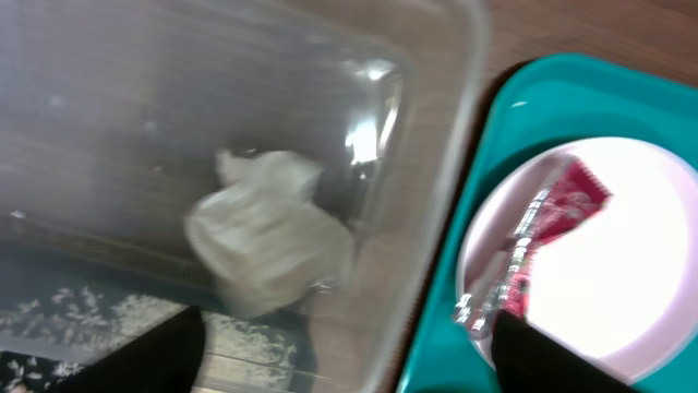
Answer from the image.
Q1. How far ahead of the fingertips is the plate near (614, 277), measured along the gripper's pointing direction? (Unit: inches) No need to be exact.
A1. ~5 in.

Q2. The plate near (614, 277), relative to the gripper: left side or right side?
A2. Right.

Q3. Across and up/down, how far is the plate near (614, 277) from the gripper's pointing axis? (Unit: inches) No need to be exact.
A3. 8 in to the right / 4 in down.

